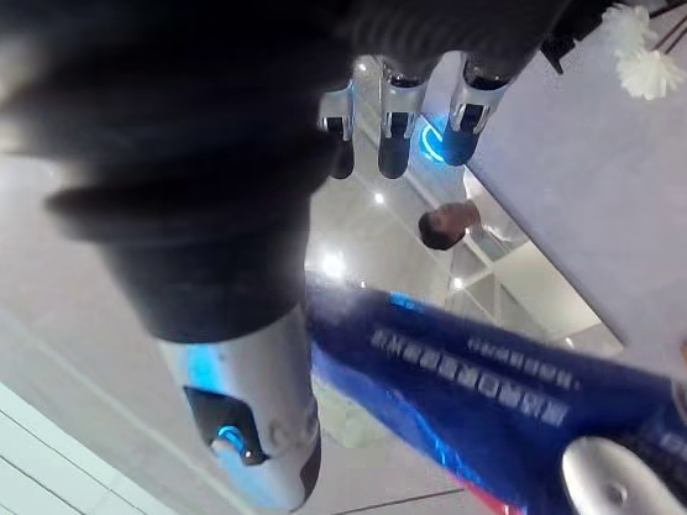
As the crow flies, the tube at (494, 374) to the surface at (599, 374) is 0.028 m.
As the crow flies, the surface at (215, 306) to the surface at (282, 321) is 0.015 m.
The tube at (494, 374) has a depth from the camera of 0.112 m.
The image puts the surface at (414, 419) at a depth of 0.114 m.
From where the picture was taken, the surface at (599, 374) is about 0.106 m away.
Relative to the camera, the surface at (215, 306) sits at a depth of 0.062 m.
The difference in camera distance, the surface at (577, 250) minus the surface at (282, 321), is 0.427 m.
